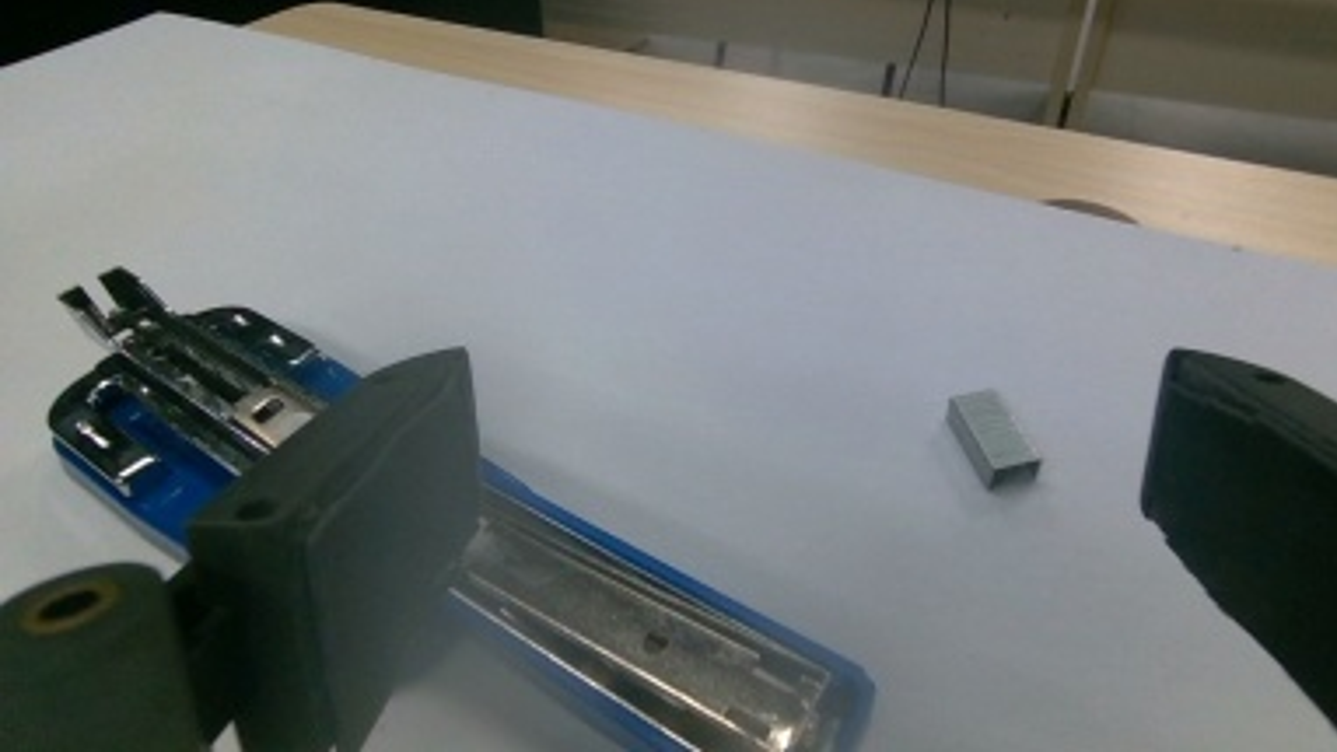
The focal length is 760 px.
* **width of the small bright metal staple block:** 0.5 inches
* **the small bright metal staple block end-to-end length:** 0.9 inches
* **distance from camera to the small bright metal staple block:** 7.1 inches
